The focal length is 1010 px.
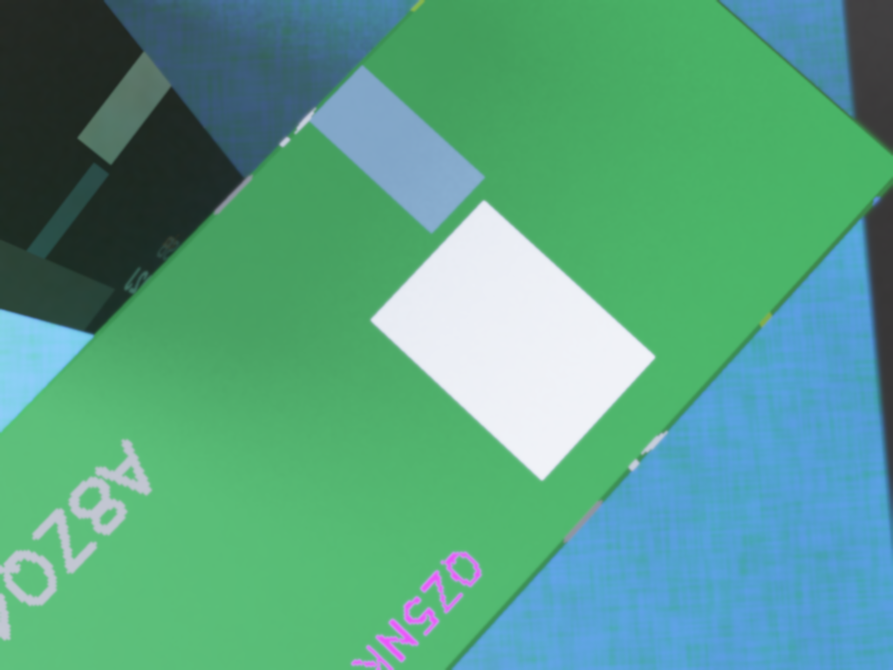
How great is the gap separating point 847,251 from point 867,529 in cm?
9.4

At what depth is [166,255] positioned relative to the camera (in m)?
0.29

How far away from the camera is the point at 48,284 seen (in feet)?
0.77

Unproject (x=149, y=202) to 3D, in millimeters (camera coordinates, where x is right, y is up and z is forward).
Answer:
(-75, 33, 255)

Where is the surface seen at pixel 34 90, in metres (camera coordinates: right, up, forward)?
(-0.073, 0.043, 0.179)

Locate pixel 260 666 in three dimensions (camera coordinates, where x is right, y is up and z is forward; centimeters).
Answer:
(-2.3, -4.1, 12.4)

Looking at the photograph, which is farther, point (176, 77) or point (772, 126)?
point (176, 77)

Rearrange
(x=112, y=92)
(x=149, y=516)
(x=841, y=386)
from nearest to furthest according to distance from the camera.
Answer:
(x=149, y=516) < (x=112, y=92) < (x=841, y=386)

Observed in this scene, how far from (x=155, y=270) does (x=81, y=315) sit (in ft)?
0.11

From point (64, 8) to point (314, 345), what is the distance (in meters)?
0.09

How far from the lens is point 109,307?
0.28 metres

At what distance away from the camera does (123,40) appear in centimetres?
19.5

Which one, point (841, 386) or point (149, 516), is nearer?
point (149, 516)

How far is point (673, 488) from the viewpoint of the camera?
34.0 centimetres

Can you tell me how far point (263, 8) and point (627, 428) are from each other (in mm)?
276

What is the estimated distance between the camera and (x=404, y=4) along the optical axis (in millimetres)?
356

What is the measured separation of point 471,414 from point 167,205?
0.17 metres

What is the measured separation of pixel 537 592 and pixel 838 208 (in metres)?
0.23

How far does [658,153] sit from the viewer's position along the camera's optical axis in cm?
13.1

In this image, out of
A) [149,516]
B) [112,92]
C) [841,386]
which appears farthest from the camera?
[841,386]

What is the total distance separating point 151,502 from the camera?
0.414ft

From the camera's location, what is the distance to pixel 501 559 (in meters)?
0.13

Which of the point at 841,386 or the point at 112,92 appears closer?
the point at 112,92
